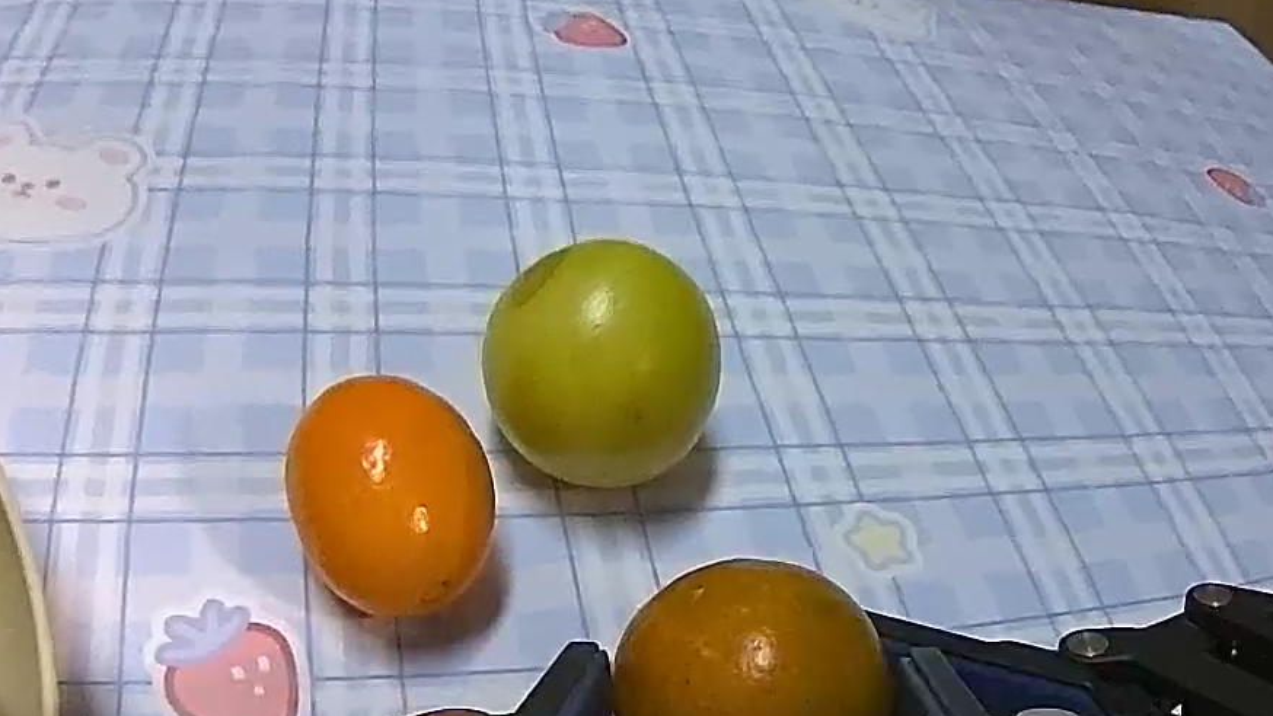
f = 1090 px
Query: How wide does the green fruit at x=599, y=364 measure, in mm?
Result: 46 mm
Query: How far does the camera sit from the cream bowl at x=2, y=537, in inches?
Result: 5.7 in
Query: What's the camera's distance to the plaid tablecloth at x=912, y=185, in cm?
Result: 33.8 cm
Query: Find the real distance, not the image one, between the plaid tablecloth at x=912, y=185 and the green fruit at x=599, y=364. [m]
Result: 0.177 m
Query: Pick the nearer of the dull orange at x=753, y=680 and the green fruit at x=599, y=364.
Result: The dull orange
